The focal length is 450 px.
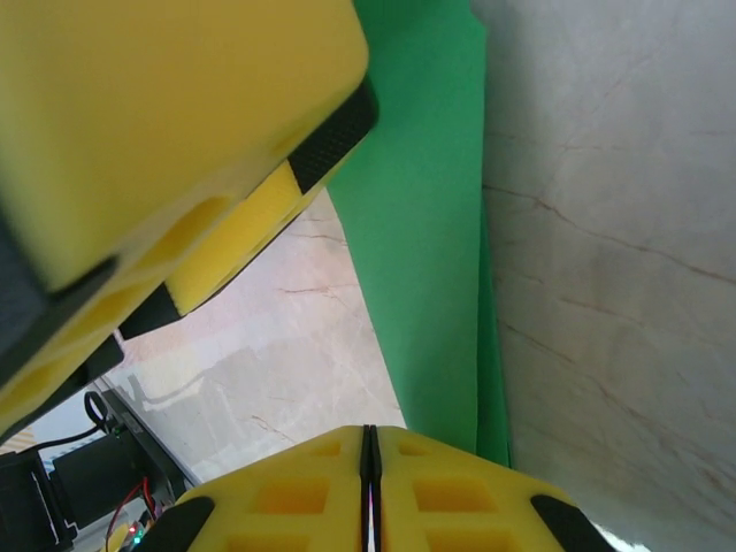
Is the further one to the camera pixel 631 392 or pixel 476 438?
pixel 476 438

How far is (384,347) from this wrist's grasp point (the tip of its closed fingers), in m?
0.024

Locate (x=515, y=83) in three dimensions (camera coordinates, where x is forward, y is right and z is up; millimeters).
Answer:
(70, 24, 30)

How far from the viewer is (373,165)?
0.095m

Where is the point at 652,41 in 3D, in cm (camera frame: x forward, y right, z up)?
(5.6, 3.6, 2.9)

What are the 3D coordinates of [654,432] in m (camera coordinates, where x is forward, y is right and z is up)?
(0.069, 0.045, -0.024)

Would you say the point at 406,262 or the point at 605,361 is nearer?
the point at 605,361

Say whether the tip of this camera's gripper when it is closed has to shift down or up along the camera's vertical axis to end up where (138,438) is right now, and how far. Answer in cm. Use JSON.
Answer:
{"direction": "down", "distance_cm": 10.2}

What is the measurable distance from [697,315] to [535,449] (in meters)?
0.040

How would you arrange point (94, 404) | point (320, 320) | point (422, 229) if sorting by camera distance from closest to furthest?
point (422, 229), point (320, 320), point (94, 404)

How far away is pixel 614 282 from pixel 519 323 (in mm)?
19

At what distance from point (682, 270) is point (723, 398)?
0.019m

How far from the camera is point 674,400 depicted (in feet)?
0.216

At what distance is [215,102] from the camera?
3.7cm

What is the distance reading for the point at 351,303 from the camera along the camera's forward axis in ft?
0.386

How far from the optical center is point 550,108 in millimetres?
67

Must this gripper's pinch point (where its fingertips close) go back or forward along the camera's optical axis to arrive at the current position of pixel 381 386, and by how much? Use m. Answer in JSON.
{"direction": "forward", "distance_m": 0.026}

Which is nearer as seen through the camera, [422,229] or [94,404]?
[422,229]

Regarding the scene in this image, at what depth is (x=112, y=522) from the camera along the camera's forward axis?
381 mm

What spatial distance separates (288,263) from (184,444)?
225 millimetres

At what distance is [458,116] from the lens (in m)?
0.077

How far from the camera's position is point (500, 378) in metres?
0.087

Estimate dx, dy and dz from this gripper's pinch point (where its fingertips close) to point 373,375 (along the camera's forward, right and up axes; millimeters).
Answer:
(27, 1, 9)

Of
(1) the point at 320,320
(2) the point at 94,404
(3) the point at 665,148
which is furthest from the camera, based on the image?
(2) the point at 94,404

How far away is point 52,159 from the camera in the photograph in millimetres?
29

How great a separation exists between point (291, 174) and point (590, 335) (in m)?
0.062

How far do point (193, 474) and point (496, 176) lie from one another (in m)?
0.311
